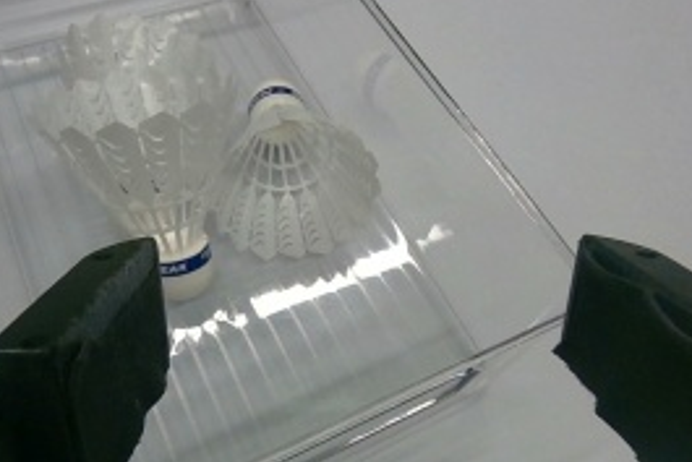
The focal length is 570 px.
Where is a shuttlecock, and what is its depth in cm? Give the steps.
Pixel: (293, 210)
Opposite edges: (271, 256), (324, 120)
Apparent size = √((324 − 271)² + (256 − 120)²) = 146 px
Actual size ≈ 6.0 cm
Depth = focal length × actual size ÷ apparent size = 570 × 6.0 ÷ 146 = 23.4 cm
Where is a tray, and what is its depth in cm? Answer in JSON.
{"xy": [332, 343], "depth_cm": 22.4}
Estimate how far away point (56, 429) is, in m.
0.07
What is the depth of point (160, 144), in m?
0.16
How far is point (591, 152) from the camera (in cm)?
28.8
